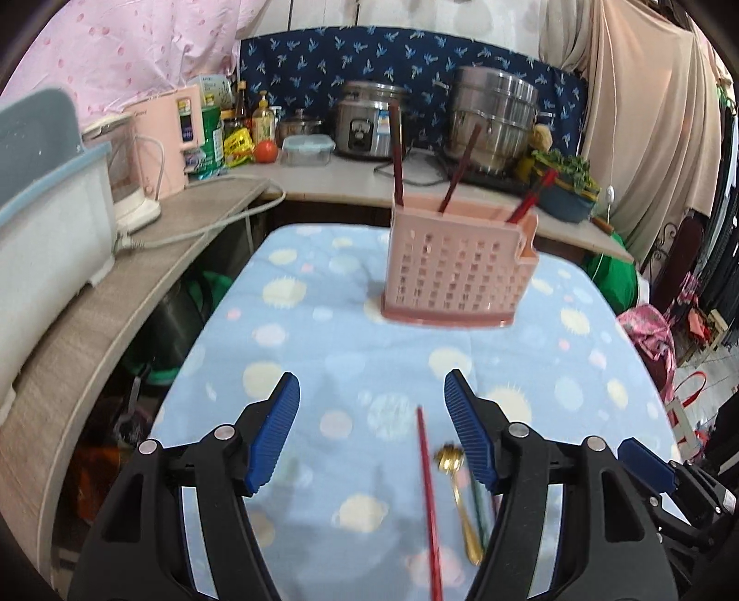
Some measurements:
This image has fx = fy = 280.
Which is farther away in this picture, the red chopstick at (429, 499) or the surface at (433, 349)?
the surface at (433, 349)
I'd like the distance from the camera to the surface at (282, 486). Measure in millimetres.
about 193 millimetres
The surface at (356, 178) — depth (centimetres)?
about 67.8 centimetres
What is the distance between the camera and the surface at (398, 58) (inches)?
about 30.2 inches
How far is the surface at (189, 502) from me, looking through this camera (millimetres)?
about 161 millimetres
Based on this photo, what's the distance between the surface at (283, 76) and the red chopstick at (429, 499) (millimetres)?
about 1309 millimetres
